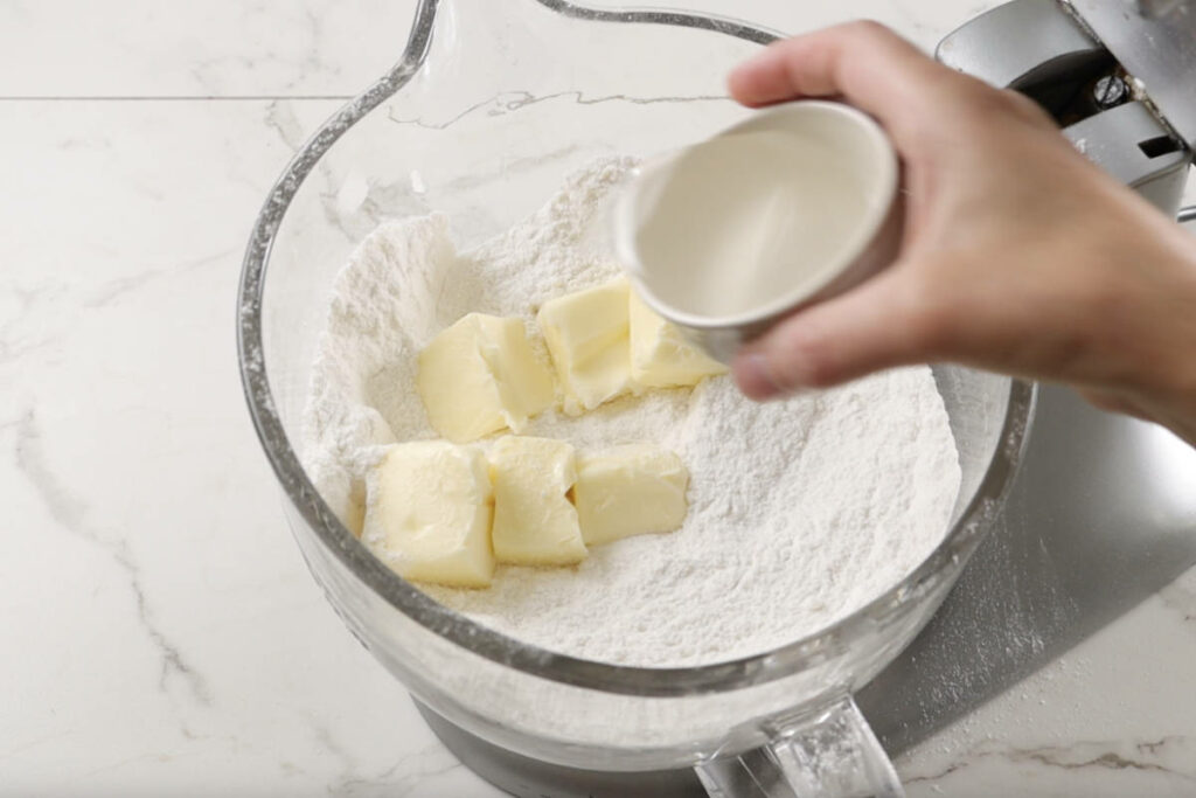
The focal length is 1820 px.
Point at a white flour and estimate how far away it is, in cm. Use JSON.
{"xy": [745, 457], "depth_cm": 49.3}
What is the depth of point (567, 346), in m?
0.503
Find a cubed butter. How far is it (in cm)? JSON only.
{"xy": [432, 513], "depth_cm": 46.1}
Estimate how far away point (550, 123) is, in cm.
55.1
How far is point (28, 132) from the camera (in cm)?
64.5
